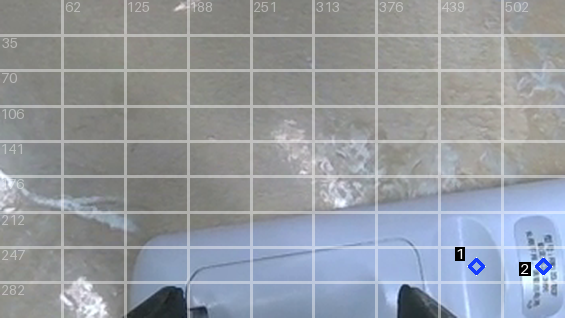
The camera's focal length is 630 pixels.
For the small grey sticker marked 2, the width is 1.1 cm.
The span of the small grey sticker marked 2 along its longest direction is 2.7 cm.
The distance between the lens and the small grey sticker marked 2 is 16.8 cm.
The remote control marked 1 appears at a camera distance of 16.7 cm.
